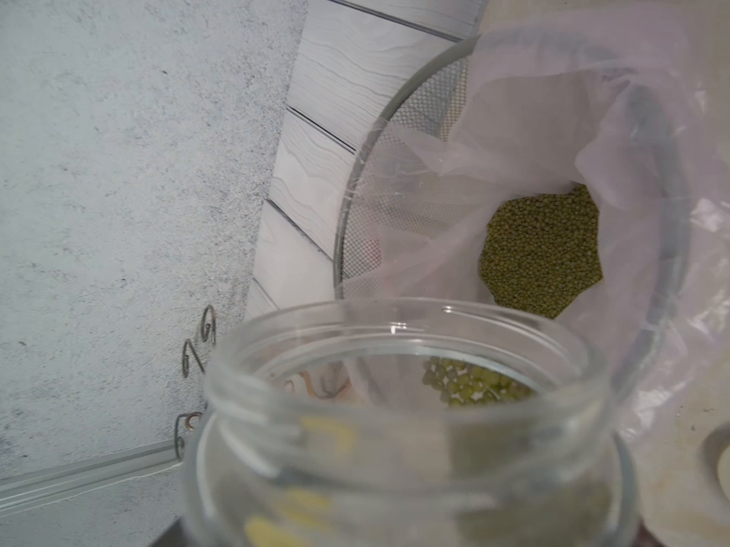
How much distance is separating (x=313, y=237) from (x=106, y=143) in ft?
0.858

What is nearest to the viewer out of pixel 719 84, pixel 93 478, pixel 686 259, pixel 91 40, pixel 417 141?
pixel 686 259

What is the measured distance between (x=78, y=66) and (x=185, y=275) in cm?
22.9

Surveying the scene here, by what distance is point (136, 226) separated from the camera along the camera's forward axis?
405 millimetres

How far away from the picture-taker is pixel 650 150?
0.103 metres

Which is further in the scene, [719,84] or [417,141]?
[719,84]

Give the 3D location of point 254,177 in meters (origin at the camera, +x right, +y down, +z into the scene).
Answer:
(-0.151, -0.125, 0.454)

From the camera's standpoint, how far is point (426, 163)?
0.246 metres

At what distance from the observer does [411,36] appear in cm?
45.1

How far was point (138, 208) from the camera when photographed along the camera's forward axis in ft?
1.310

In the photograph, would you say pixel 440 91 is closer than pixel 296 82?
Yes

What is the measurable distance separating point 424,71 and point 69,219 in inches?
15.74

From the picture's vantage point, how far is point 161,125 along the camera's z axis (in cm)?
37.8

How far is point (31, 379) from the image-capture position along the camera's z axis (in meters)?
0.399

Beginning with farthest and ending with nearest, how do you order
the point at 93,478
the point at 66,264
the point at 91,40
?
1. the point at 93,478
2. the point at 66,264
3. the point at 91,40

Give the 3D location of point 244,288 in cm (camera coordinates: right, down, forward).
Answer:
(-19.0, 2.5, 51.2)

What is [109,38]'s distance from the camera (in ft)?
1.085

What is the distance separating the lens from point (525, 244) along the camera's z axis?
1.084 ft

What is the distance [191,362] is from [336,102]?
44.1cm

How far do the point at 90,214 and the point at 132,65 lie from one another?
15.6 centimetres

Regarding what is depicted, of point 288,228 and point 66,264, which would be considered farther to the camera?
point 288,228

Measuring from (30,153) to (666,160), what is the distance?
492mm

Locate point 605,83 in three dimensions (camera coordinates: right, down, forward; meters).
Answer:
(0.096, -0.071, 0.117)
